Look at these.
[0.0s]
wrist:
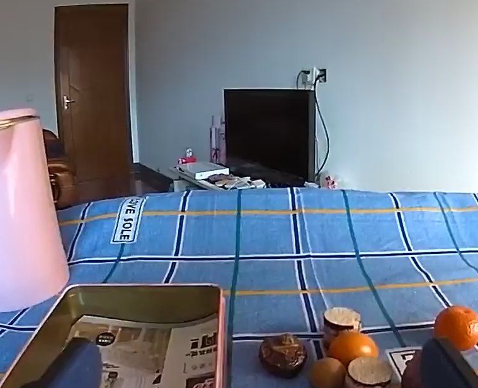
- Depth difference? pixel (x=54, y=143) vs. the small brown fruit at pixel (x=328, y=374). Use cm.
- 313.8 cm
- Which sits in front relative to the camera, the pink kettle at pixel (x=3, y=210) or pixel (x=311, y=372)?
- pixel (x=311, y=372)
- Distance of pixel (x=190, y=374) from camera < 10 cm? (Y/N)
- N
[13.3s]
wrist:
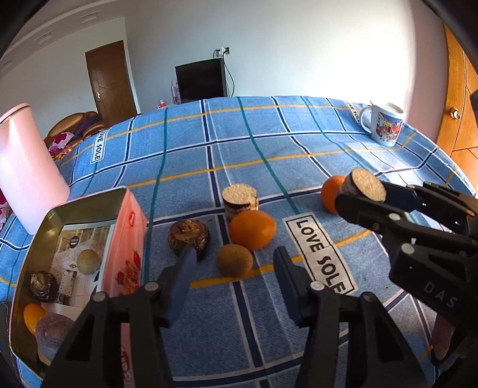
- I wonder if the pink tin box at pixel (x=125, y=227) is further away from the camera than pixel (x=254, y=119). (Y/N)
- N
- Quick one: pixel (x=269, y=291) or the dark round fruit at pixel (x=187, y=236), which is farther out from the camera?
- the dark round fruit at pixel (x=187, y=236)
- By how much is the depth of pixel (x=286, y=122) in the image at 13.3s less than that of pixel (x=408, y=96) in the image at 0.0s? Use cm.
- 109.9 cm
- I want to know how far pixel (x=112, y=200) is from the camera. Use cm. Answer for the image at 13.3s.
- 16.5 cm
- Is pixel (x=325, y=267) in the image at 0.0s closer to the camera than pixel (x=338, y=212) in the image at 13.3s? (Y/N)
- N
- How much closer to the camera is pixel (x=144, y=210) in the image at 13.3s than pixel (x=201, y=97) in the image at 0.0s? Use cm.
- 277.0 cm
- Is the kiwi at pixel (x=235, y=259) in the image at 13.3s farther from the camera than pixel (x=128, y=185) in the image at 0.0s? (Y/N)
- N
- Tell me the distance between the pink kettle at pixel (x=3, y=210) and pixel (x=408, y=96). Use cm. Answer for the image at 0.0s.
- 150.1 cm
